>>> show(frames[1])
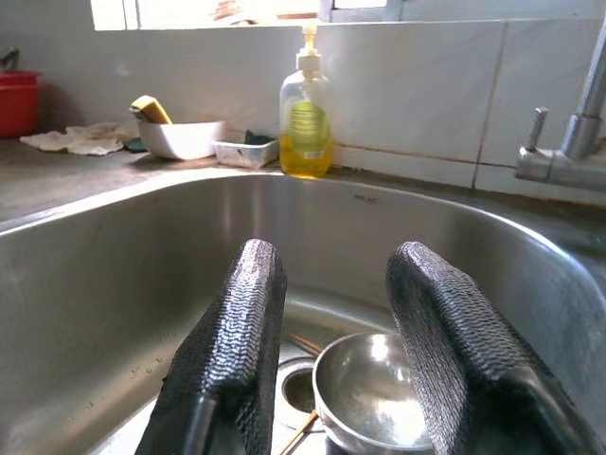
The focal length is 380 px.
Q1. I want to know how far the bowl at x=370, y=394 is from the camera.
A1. It's about 40.5cm away.

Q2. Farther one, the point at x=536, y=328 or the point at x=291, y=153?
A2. The point at x=291, y=153 is further.

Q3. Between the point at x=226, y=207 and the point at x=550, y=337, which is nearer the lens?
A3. The point at x=550, y=337 is closer to the camera.

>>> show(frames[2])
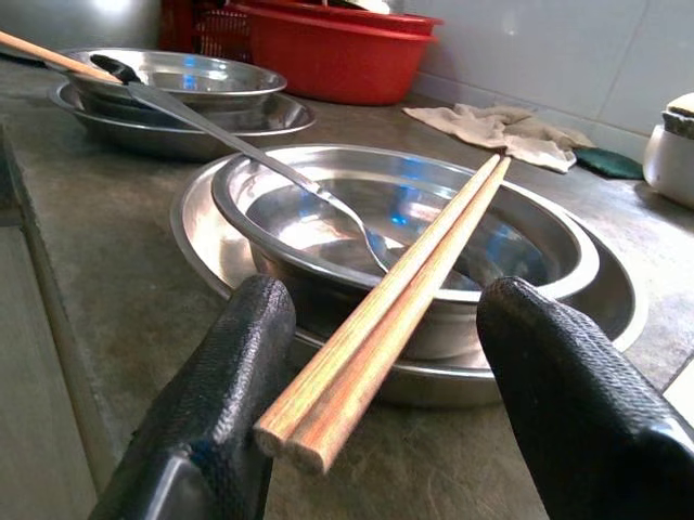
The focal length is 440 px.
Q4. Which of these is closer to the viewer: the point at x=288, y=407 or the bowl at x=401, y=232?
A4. Going with the point at x=288, y=407.

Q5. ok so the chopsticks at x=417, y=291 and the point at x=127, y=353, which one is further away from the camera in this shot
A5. It would be the point at x=127, y=353.

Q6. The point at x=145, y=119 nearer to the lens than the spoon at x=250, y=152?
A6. no

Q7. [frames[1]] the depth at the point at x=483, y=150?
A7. Estimated at 46.9cm.

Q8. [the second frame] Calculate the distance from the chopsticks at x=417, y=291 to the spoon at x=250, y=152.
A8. I get 11.6cm.

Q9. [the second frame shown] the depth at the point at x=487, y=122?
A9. Approximately 57.2cm.

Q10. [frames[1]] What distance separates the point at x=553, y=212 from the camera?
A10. About 41.9cm.

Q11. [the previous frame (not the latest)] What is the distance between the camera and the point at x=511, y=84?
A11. Roughly 43.4cm from the viewpoint.

